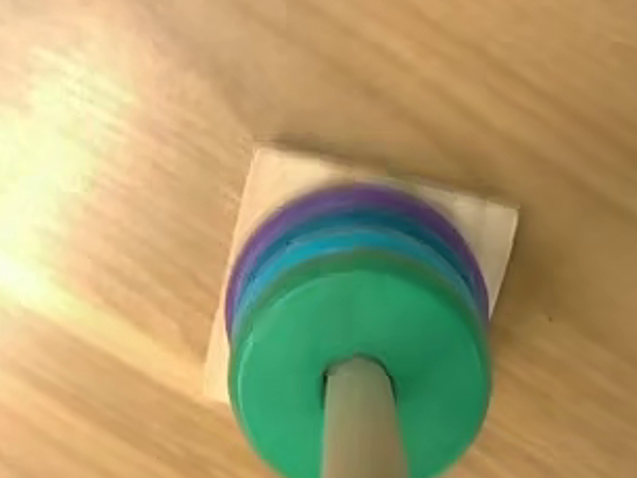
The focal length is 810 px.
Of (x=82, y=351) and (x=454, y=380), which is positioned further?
(x=82, y=351)

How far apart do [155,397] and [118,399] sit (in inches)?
0.54

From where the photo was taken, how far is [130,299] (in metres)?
0.277

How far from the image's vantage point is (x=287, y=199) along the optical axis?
250 mm

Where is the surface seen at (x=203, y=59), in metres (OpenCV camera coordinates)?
(-0.037, -0.058, 0.264)

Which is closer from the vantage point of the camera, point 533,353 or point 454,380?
point 454,380

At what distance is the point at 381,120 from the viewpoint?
0.870 ft

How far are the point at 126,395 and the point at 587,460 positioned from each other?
0.163 meters

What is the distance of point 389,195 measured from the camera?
235 mm

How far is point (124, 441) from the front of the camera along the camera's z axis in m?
0.286

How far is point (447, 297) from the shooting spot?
0.176 metres

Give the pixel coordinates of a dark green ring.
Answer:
(287,370)

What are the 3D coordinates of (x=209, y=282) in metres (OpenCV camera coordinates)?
(-0.037, 0.015, 0.276)

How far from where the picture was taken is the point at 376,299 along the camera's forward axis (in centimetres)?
17.4

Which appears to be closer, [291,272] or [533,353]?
[291,272]

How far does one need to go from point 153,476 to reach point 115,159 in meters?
0.115

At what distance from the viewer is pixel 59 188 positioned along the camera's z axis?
27.2cm

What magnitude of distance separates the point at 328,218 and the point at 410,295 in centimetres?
4.8
